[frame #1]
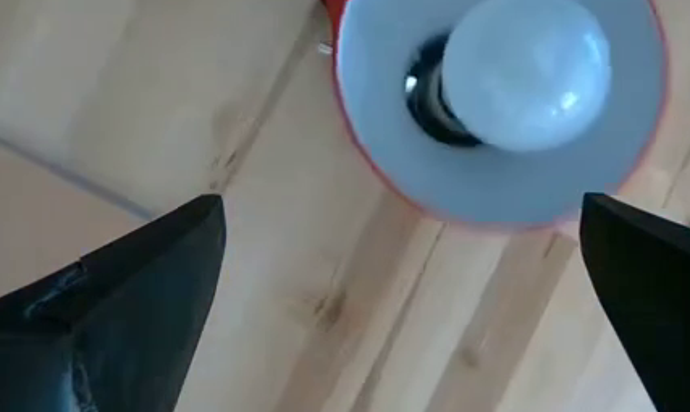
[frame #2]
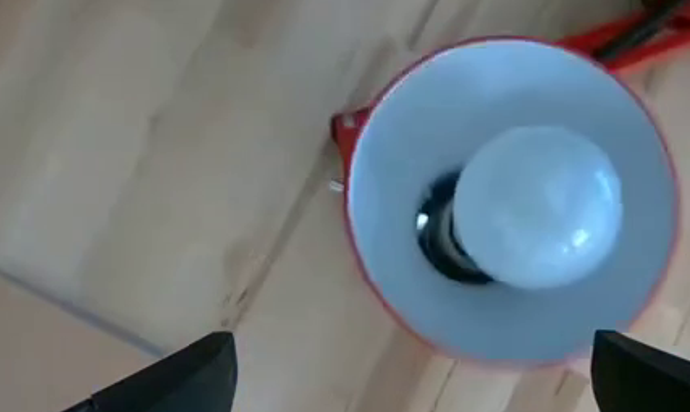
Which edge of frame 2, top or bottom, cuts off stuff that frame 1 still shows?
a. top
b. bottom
b
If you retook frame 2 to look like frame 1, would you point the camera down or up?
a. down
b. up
a
